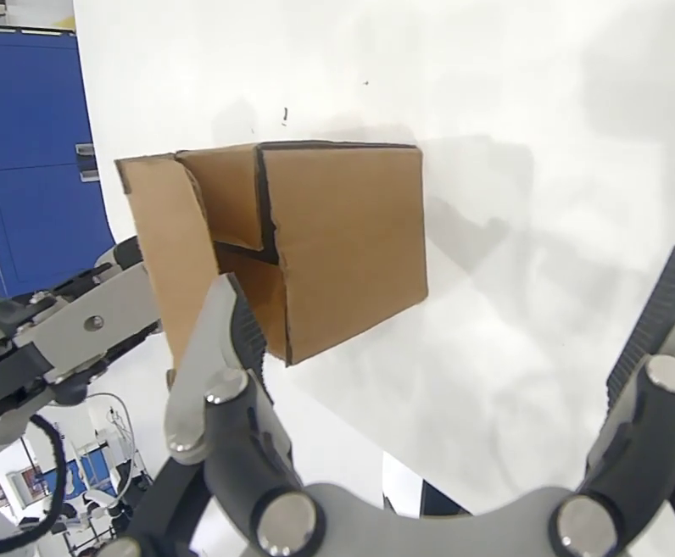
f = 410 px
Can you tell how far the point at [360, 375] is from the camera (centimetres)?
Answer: 27.9 centimetres
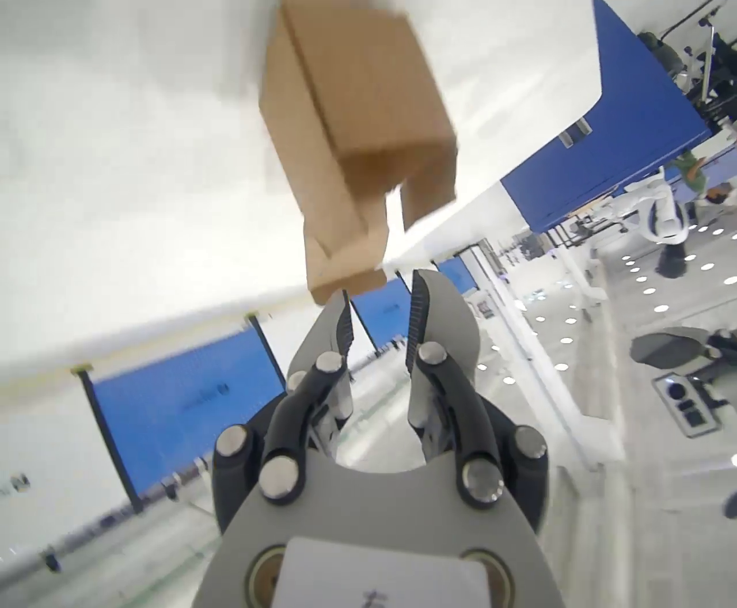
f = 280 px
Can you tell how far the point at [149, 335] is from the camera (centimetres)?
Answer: 229.0 centimetres
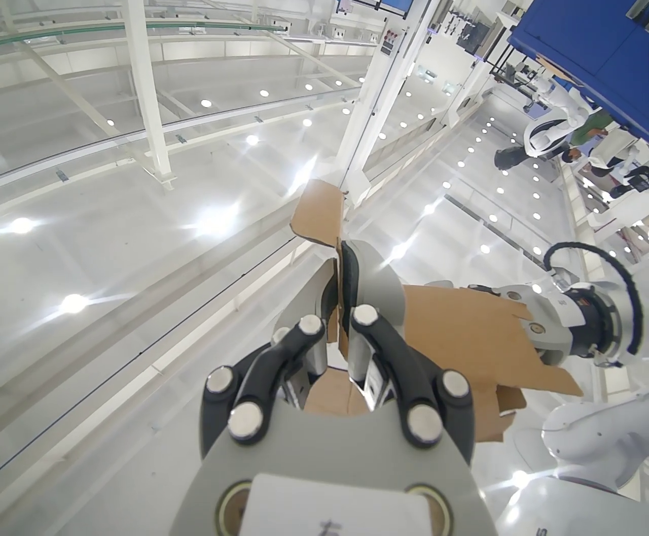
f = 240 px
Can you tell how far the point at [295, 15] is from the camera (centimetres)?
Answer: 500.5 centimetres
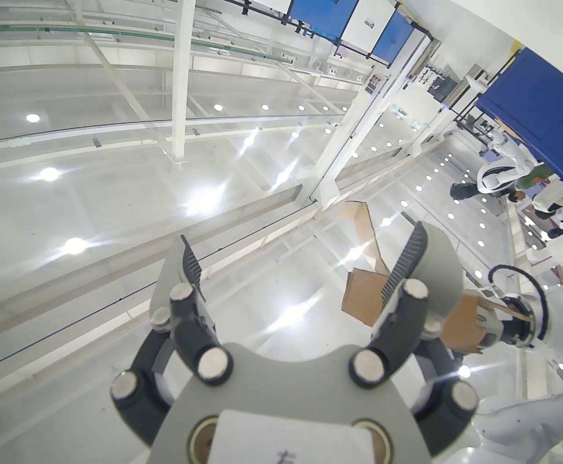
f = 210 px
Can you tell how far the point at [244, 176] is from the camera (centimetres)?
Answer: 470.8 centimetres
